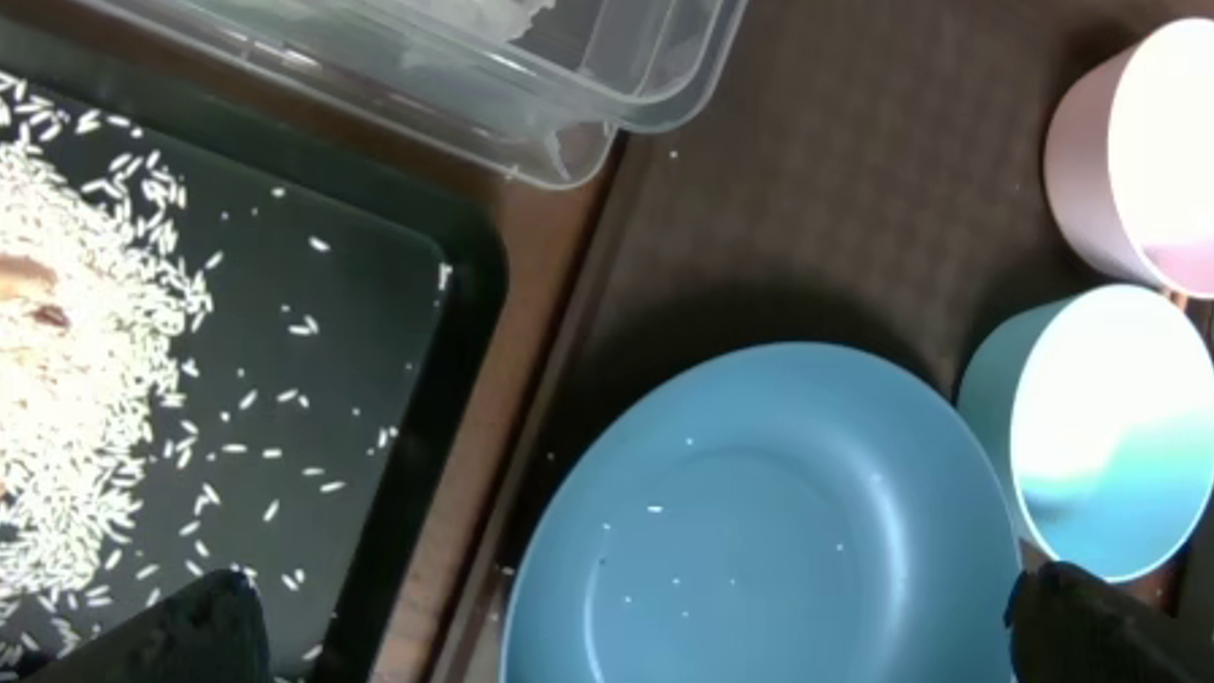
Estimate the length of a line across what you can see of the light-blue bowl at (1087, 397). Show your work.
Real span ≈ 11.6 cm
Edge pixels: (1048, 307), (1167, 556)
Span in pixels = √((1167 − 1048)² + (556 − 307)²) = 276 px
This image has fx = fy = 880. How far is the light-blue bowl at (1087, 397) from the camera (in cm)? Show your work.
Depth = focal length × real span ÷ span in pixels = 880 × 11.6 ÷ 276 = 37.0 cm
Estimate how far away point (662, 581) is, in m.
0.321
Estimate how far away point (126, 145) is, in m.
0.262
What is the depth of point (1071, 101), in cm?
39.2
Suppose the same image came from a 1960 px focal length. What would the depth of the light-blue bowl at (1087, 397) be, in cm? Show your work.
Depth = focal length × real span ÷ span in pixels = 1960 × 11.6 ÷ 276 = 82.4 cm
